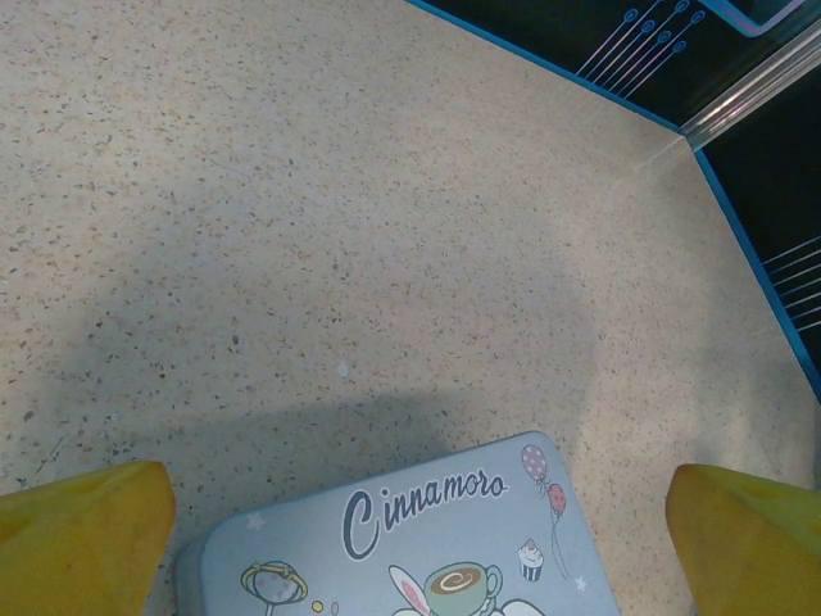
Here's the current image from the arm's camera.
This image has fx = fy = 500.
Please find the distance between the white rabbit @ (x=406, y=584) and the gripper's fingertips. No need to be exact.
11 centimeters
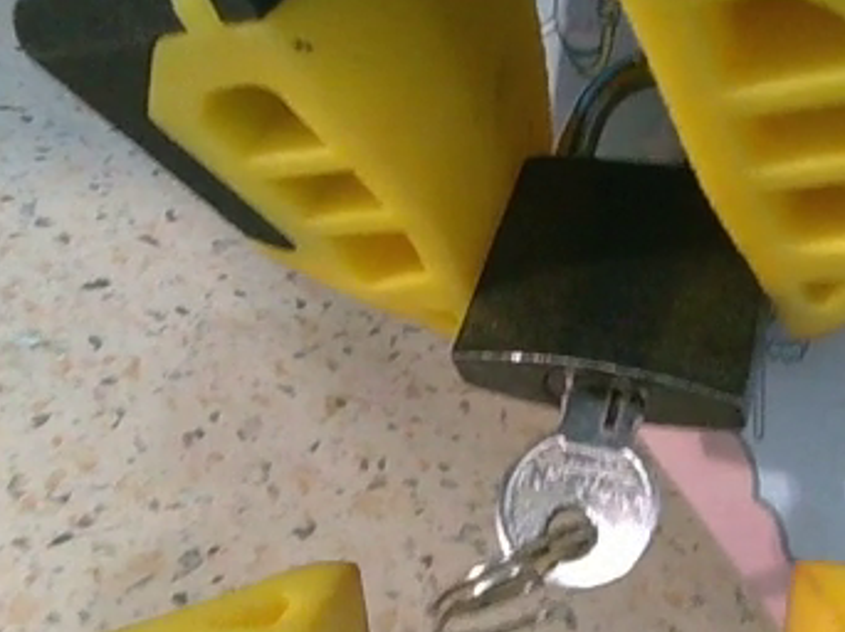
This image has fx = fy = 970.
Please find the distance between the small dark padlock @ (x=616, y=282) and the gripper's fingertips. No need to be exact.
3 centimeters
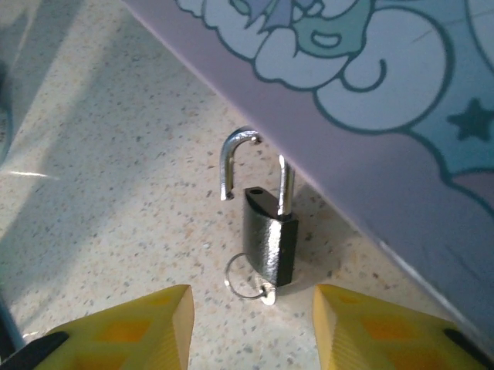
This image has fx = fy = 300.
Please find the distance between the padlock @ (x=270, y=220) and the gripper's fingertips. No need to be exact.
3 centimeters
